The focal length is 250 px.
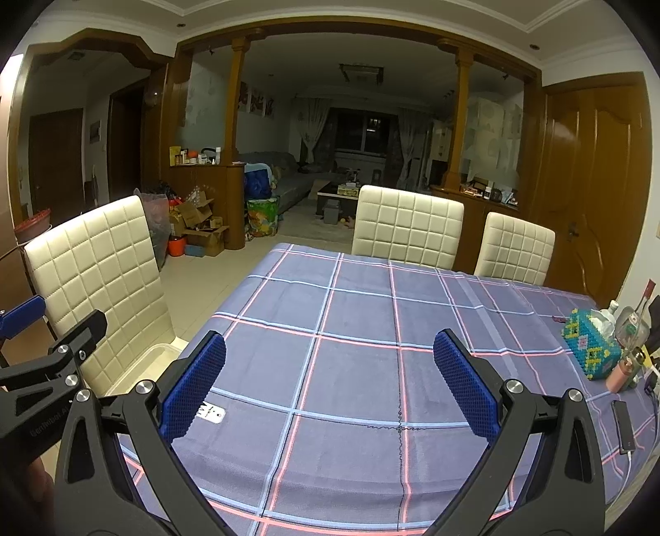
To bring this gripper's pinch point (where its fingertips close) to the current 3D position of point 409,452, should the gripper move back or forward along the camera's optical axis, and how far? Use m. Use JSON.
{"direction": "forward", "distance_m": 0.122}

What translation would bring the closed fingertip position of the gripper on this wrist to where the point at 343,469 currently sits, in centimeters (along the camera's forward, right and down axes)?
(10.1, 1.6, 20.8)

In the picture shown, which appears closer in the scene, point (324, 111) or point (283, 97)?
point (283, 97)

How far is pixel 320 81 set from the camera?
4.085 m

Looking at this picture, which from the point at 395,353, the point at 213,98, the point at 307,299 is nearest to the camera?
the point at 395,353

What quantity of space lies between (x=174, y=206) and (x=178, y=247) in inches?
16.12

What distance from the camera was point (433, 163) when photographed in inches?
166.38

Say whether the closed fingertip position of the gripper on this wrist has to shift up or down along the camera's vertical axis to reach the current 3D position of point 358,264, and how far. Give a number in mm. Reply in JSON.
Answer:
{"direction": "up", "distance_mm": 36}

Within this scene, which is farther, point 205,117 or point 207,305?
point 205,117

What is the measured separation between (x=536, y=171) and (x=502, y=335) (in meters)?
2.052

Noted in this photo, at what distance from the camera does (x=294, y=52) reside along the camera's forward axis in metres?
2.590

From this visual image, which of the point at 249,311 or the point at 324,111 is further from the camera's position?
the point at 324,111

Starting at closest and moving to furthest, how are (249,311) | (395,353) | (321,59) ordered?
(395,353), (249,311), (321,59)

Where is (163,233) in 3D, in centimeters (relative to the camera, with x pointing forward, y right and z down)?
(199.6, -155.1, -28.4)

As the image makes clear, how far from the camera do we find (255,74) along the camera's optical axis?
329.1 centimetres

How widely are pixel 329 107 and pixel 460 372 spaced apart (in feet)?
20.129

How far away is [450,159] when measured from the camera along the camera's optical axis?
187.6 centimetres

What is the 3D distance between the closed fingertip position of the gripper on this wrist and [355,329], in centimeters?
36.1

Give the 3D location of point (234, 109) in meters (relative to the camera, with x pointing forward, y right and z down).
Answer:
(1.930, -0.888, -1.439)

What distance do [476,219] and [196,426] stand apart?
224.9cm

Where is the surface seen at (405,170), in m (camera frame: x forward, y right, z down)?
(5.364, 1.732, -2.148)

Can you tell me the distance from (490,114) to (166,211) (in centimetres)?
328.5

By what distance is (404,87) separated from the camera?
147.33 inches

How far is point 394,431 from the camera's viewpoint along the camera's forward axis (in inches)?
11.08

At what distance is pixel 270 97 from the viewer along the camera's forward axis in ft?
13.315

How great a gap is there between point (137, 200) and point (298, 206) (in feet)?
12.079

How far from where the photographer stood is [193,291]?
5.834 ft
